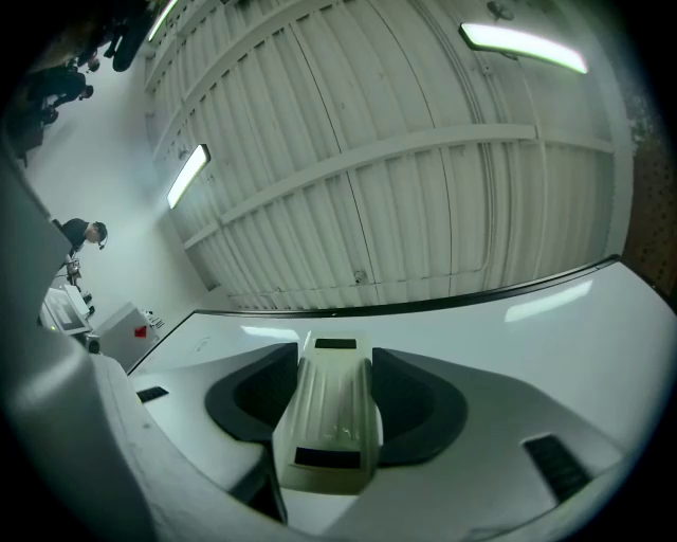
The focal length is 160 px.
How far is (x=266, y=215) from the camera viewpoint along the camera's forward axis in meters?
1.534

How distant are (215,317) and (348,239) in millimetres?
1181

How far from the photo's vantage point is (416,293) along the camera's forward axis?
1472 millimetres

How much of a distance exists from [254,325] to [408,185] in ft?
4.165

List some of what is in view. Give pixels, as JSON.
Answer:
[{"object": "cream-coloured eraser", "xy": [330, 408]}]

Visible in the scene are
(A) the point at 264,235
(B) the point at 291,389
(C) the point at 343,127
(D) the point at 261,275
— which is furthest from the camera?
(D) the point at 261,275

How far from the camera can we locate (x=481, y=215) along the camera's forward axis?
958 millimetres

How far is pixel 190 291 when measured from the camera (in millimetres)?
2075

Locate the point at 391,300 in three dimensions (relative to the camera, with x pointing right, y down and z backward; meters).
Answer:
(0.566, 0.323, -1.587)

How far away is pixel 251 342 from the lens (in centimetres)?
24.7

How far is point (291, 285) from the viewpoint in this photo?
1907mm

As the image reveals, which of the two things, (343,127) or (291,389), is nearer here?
(291,389)

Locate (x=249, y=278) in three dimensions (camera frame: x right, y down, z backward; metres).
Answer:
(-1.265, 0.144, -2.120)

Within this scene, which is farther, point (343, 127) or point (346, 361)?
point (343, 127)

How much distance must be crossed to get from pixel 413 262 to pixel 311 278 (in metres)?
1.056

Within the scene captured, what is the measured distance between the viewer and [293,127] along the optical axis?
1035 millimetres

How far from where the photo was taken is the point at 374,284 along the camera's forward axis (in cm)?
155.2

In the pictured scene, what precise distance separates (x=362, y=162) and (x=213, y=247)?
7.640 ft
